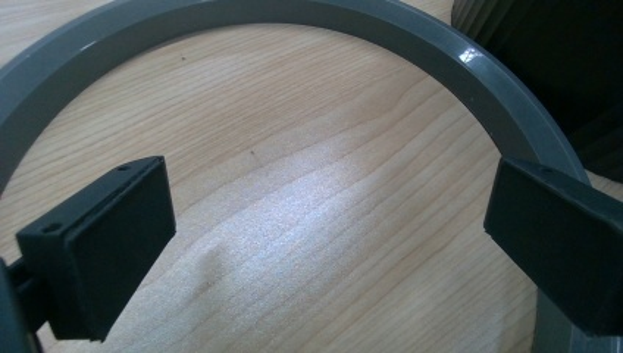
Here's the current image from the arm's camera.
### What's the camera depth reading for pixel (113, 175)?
0.075 m

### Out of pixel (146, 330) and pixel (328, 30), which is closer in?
pixel (146, 330)

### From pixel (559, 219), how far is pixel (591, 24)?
0.102 m

